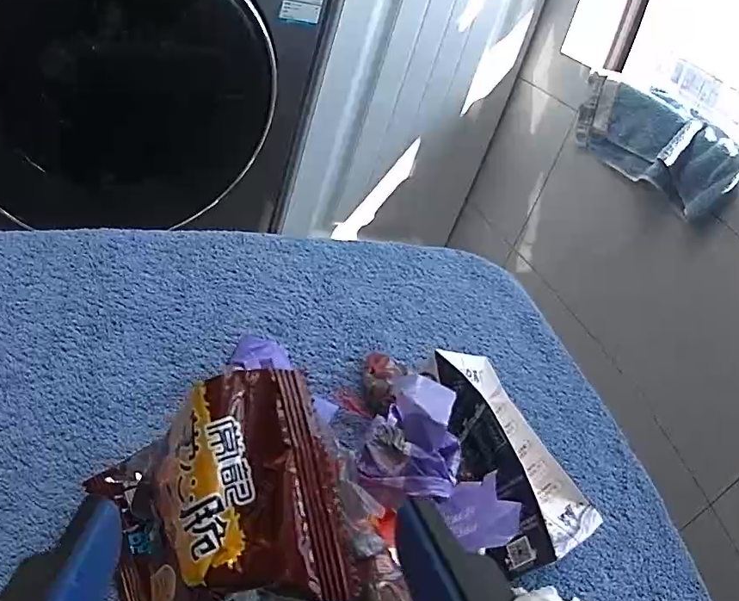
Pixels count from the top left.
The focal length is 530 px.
the white sachet @ (516,465)–the brown snack bag @ (258,508) distance: 5.9 inches
measured depth of the point at (532,274): 38.7 inches
farther from camera (the dark washing machine @ (112,77) vs the white sachet @ (516,465)): the dark washing machine
